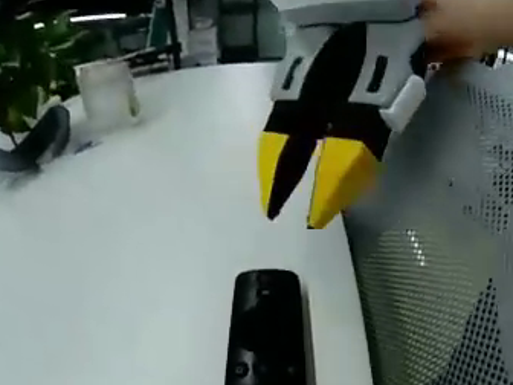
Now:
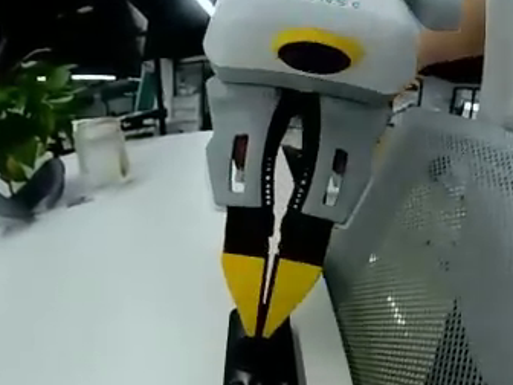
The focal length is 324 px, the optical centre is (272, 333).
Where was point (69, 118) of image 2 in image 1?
[73, 62]
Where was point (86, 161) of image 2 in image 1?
[91, 105]
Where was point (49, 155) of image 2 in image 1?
[55, 99]
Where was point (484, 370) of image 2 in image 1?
[508, 355]
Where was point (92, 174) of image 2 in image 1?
[99, 118]
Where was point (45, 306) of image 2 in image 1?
[52, 264]
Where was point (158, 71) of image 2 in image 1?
[169, 6]
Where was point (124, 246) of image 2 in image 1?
[134, 193]
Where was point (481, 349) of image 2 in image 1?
[508, 332]
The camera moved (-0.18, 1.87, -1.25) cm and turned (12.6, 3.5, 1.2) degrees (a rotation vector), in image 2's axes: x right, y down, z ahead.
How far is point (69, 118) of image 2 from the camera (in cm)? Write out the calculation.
In image 1: (73, 62)
Lens distortion: too large to triangulate
Depth by eye ≈ 42.0 cm
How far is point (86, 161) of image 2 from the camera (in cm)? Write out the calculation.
In image 1: (91, 105)
Lens distortion: too large to triangulate
Depth by eye ≈ 45.2 cm
